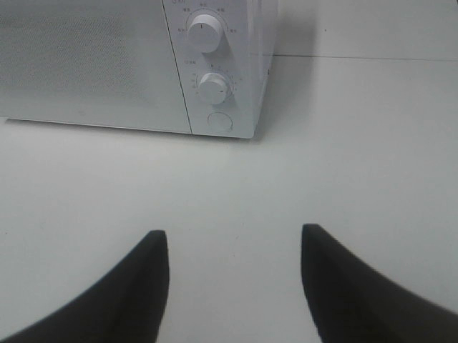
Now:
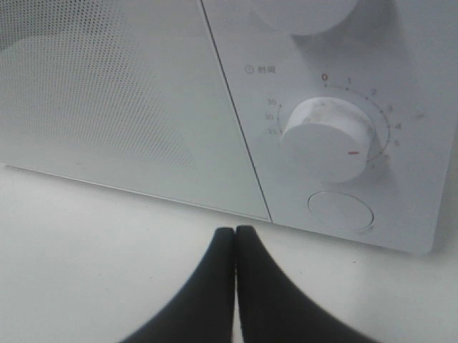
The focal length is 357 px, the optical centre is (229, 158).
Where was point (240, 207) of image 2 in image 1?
[176, 127]
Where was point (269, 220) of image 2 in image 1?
[190, 132]
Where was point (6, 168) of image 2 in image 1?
[6, 122]
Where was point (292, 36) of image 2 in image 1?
[201, 52]
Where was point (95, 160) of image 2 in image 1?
[94, 108]
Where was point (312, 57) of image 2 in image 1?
[207, 59]
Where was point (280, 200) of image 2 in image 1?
[195, 120]
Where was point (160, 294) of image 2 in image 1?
[140, 168]
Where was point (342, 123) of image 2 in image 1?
[217, 81]
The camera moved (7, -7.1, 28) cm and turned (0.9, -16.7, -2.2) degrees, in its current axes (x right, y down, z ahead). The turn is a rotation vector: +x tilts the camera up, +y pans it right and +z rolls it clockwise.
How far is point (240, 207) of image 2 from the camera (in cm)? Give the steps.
Same point in image 1: (176, 127)
Lens distortion: small
Corrected for the turn = (176, 127) rotated by (-0.9, 16.7, 2.2) degrees = (282, 133)
Parallax in y = 133 − 207 = -74 px
Pixels from centre = 133 − 158 = -25 px
Depth = (focal length × move down − pixels from centre × move ahead) / parallax = (357 × (-7.1) − (-25) × 28) / (-74) = (-2534.7 − (-700)) / (-74) = -1834.7 / (-74) = 24.8 cm
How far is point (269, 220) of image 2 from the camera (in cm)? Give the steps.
Same point in image 1: (190, 132)
Lens distortion: small
Corrected for the turn = (190, 132) rotated by (-0.9, 16.7, 2.2) degrees = (296, 138)
Parallax in y = 138 − 220 = -82 px
Pixels from centre = 138 − 158 = -20 px
Depth = (focal length × move down − pixels from centre × move ahead) / parallax = (357 × (-7.1) − (-20) × 28) / (-82) = (-2534.7 − (-560)) / (-82) = -1974.7 / (-82) = 24.1 cm
